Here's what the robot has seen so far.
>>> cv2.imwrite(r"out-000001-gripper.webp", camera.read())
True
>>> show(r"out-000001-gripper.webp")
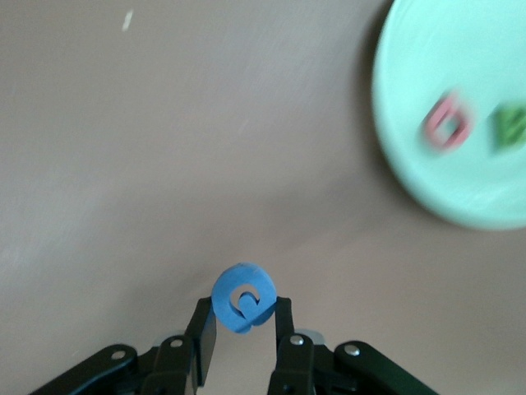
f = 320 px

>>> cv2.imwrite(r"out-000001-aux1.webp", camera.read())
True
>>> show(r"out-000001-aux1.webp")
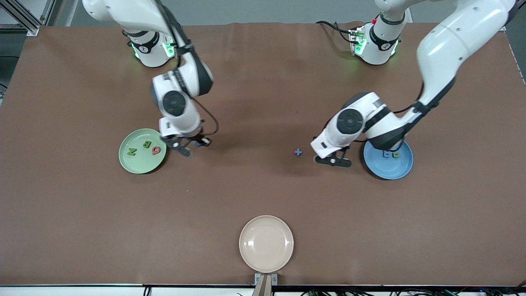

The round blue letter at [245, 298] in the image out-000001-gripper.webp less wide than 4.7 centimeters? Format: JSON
{"result": true}
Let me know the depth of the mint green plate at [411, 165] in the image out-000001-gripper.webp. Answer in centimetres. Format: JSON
{"result_cm": 21.3}
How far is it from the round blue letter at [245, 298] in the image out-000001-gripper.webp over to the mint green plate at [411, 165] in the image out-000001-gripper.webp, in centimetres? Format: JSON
{"result_cm": 14.3}
